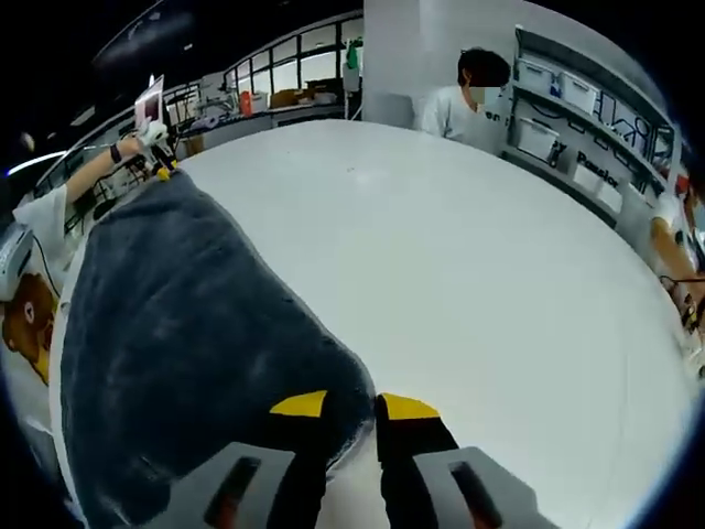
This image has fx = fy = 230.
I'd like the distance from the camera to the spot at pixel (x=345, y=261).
212 mm.
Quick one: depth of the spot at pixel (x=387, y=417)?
81 mm.
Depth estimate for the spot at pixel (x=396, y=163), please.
418 mm.
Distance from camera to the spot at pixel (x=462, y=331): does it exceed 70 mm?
Yes.
